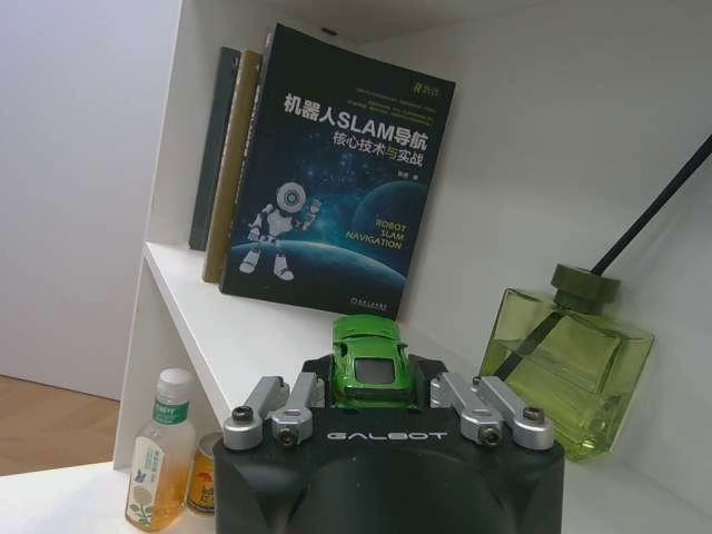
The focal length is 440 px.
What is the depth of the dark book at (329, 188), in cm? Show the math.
Actual span ≈ 25.4 cm
Edge pixels: (301, 305), (362, 57)
Span in the image = √((362 − 301)² + (305 − 57)²) = 255 px
Depth = focal length × actual span / span in the image = 440 × 25.4 / 255 = 43.8 cm
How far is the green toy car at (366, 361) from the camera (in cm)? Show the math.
Actual span ≈ 3.4 cm
Edge pixels: (334, 361), (406, 361)
Span in the image = 406 − 334 = 72 px
Depth = focal length × actual span / span in the image = 440 × 3.4 / 72 = 20.8 cm
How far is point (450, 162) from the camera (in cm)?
44.7
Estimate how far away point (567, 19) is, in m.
0.35
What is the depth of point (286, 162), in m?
0.42
